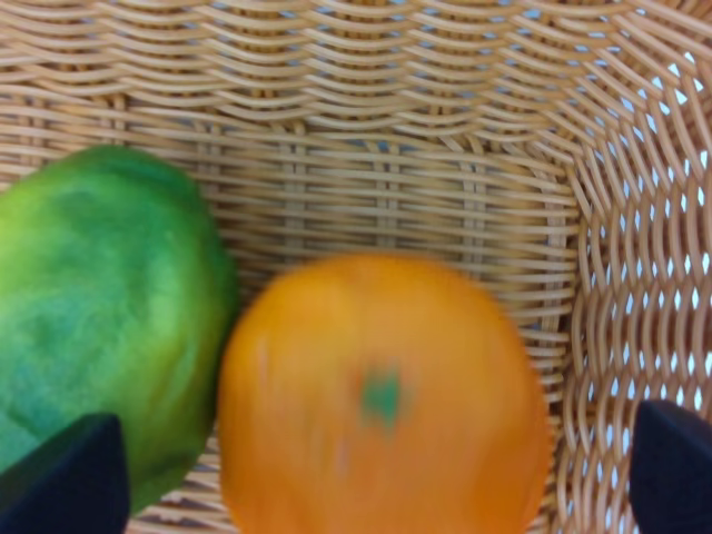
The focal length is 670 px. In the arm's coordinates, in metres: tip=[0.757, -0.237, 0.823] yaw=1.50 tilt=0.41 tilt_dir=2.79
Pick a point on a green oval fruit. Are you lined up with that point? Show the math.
Green oval fruit: at (101, 302)
Going straight down, the gripper lands at: (367, 423)
Error right in the image ≈ -0.050 m
Error up in the image ≈ 0.025 m
Image right, in the arm's axes = (cos(yaw), sin(yaw)) = (cos(1.50), sin(1.50)) = (0.071, 0.997)
Image up, in the arm's axes = (-sin(yaw), cos(yaw)) = (-0.997, 0.071)
Move = error right × image right + error up × image up = -0.050 × (0.071, 0.997) + 0.025 × (-0.997, 0.071) = (-0.028, -0.048) m
Target = tip + move = (0.757, -0.237) + (-0.028, -0.048) = (0.729, -0.285) m
Length of the move = √((-0.028)² + (-0.048)²) = 0.056 m
Lined up (within 0.02 m)? 0.056 ≥ 0.02, so no
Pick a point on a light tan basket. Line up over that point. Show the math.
Light tan basket: at (389, 100)
Going straight down, the gripper lands at: (367, 423)
Error right in the image ≈ 0.014 m
Error up in the image ≈ 0.077 m
Image right, in the arm's axes = (cos(yaw), sin(yaw)) = (cos(1.50), sin(1.50)) = (0.071, 0.997)
Image up, in the arm's axes = (-sin(yaw), cos(yaw)) = (-0.997, 0.071)
Move = error right × image right + error up × image up = 0.014 × (0.071, 0.997) + 0.077 × (-0.997, 0.071) = (-0.076, 0.019) m
Target = tip + move = (0.757, -0.237) + (-0.076, 0.019) = (0.681, -0.218) m
Length of the move = √((-0.076)² + 0.019²) = 0.078 m
Lined up before the move (within 0.02 m)? 0.078 ≥ 0.02, so no
